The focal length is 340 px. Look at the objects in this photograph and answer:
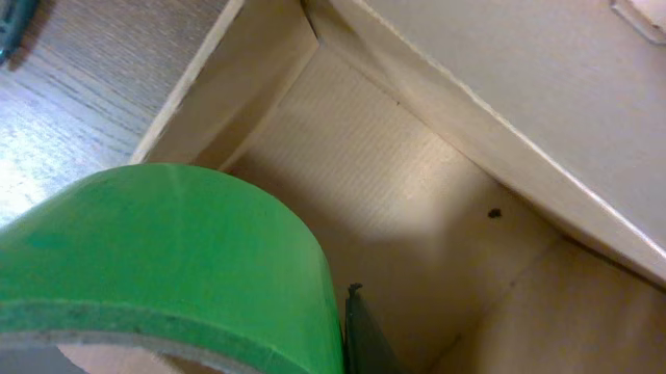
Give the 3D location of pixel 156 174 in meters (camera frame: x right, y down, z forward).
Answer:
(-0.041, -0.003, 0.079)

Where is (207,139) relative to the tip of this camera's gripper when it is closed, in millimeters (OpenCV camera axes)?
(-53, -55, 52)

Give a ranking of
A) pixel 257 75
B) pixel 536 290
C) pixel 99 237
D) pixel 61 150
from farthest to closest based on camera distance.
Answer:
pixel 61 150, pixel 536 290, pixel 257 75, pixel 99 237

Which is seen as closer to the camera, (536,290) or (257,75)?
(257,75)

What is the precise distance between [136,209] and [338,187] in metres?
0.145

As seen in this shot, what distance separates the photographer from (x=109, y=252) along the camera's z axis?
0.182 feet

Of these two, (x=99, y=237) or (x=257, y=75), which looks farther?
(x=257, y=75)

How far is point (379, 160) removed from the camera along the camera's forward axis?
19.9 centimetres

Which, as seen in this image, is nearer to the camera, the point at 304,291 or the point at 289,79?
the point at 304,291

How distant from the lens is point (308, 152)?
0.665 feet

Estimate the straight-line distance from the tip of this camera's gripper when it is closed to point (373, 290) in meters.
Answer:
0.128

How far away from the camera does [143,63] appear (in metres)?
0.199

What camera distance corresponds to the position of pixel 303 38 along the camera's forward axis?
0.567ft

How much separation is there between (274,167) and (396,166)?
74 mm

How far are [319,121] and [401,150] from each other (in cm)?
5.0

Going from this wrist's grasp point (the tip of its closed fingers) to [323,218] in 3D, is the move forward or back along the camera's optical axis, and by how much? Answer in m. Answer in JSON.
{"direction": "forward", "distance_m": 0.114}

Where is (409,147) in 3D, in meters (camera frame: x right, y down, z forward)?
(0.046, -0.023, 0.197)

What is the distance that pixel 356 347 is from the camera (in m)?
0.066

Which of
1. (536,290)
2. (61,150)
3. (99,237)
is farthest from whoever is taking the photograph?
(61,150)

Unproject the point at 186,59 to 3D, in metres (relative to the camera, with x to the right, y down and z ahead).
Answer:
(-0.084, -0.074, 0.197)

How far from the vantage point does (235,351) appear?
0.164ft

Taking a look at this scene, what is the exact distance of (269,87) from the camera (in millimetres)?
180

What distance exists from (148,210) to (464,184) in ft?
0.577

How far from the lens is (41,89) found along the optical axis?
20.7cm

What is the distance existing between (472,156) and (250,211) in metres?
0.143

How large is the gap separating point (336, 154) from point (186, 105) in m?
0.106

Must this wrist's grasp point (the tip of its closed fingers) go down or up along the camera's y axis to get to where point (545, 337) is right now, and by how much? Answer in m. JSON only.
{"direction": "down", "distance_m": 0.041}
